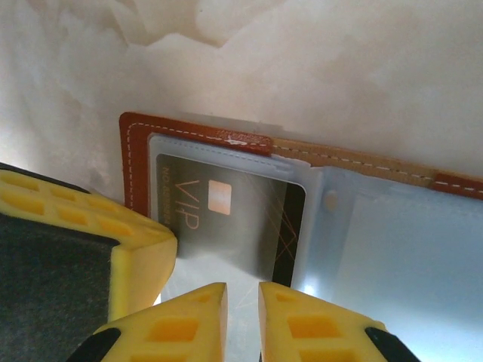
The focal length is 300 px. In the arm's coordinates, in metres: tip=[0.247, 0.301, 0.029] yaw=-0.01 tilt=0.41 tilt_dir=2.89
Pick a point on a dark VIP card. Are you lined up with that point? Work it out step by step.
Dark VIP card: at (238, 215)
Where the gripper would land: (255, 275)
Gap right in the image ≈ -0.006 m
Gap up in the image ≈ 0.022 m
Image right, in the arm's axes = (cos(yaw), sin(yaw)) = (cos(-0.01), sin(-0.01)) = (1.000, -0.010)
Image up, in the arm's axes = (-sin(yaw), cos(yaw)) = (0.010, 1.000)
Move = gap right * image right + gap up * image up = -0.006 * (1.000, -0.010) + 0.022 * (0.010, 1.000) = (-0.006, 0.022) m
Target = tip + move = (0.247, 0.301) + (-0.006, 0.022) = (0.241, 0.323) m
Distance to move = sqrt((-0.006)^2 + 0.022^2) = 0.023 m
Lined up (within 0.02 m)? 0.023 >= 0.02, so no
